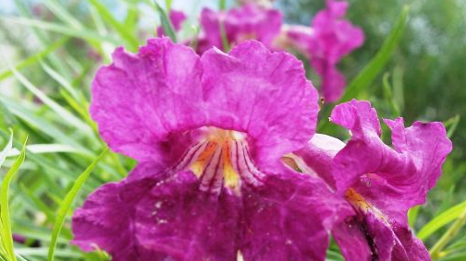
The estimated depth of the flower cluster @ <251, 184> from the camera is one hundred seventy-two millimetres.
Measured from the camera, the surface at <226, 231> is one hundred sixty-seven millimetres away.
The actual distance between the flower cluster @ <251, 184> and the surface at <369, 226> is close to twenty-one millimetres.
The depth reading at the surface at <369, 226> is one hundred seventy-three millimetres.
